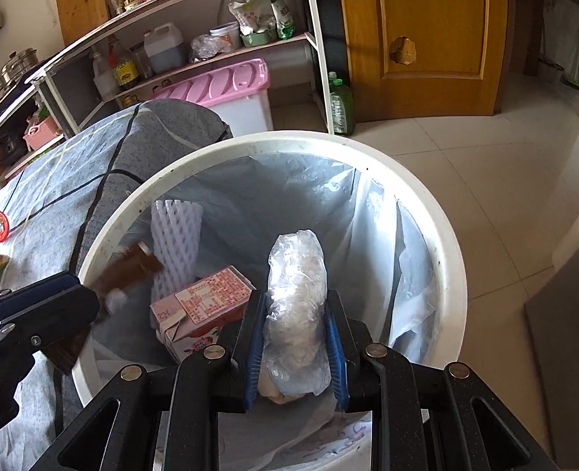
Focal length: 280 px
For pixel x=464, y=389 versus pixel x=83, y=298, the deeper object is pixel x=83, y=298.
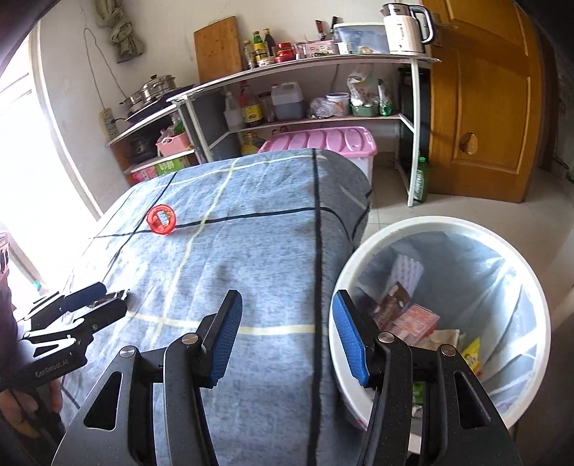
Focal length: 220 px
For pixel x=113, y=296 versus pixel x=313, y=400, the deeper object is pixel x=113, y=296.
